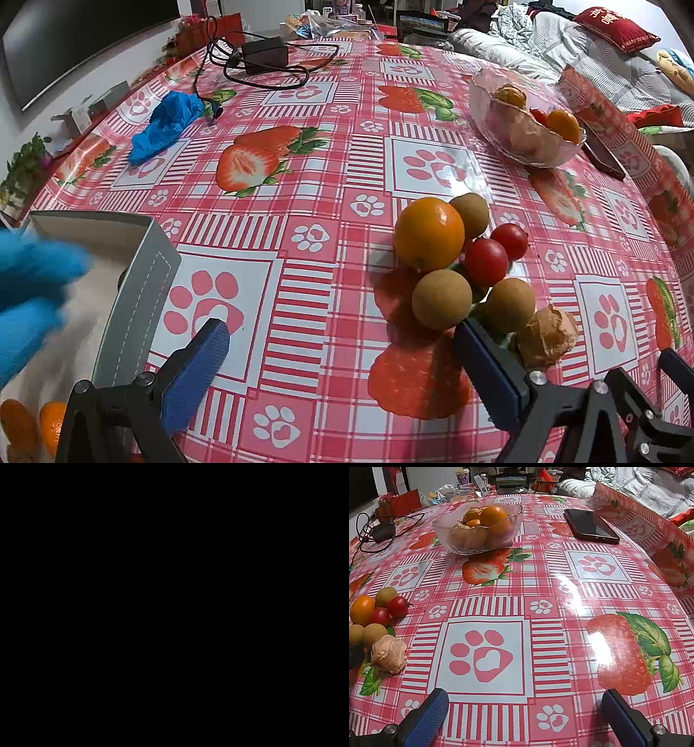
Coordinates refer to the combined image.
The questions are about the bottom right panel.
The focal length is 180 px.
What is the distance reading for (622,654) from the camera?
125mm

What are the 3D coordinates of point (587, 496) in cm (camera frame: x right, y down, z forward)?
(57.2, -103.0, 137.8)

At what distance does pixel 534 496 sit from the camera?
495 millimetres

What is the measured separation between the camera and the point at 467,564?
0.219 meters

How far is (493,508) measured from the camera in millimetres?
202

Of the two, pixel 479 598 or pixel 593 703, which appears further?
pixel 479 598

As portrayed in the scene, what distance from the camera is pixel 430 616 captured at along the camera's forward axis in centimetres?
15.9

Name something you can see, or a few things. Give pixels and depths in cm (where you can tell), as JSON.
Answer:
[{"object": "glass bowl", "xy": [477, 523]}, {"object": "dark phone", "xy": [591, 526], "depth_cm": 29.0}]

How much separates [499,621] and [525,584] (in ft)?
0.176

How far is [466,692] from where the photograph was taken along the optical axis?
0.108 meters

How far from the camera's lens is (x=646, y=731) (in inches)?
2.08

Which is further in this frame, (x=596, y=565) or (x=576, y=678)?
(x=596, y=565)

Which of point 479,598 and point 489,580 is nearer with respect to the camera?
point 479,598

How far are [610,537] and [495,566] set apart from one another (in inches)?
7.59

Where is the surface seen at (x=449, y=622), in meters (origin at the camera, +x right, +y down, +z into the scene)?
(-0.063, 0.012, 0.152)

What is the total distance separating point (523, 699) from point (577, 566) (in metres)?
0.163

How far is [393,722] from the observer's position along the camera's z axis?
0.088m

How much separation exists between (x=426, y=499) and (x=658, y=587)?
357.5cm
